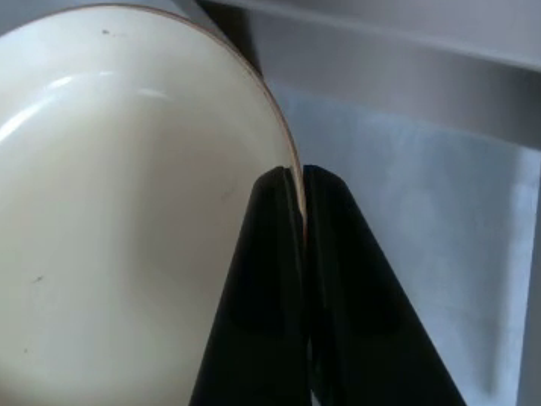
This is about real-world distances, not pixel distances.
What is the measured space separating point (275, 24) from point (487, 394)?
0.64 metres

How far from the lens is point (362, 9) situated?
40.0 cm

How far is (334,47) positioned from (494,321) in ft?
1.56

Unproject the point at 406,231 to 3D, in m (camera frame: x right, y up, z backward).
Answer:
(0.215, -0.044, -0.789)

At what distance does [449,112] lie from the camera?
26.29 inches

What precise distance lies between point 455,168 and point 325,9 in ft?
1.47

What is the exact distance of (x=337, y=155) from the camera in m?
0.81

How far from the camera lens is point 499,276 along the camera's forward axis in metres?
0.76

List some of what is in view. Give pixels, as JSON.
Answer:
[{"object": "plate", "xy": [52, 240]}]

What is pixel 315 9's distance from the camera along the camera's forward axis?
40.9 centimetres

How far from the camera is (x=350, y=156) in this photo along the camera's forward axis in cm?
80.6

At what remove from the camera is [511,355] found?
748 mm

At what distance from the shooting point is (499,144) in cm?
75.6

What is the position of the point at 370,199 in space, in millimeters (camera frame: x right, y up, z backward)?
(160, 7, -800)

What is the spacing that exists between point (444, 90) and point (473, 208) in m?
0.20
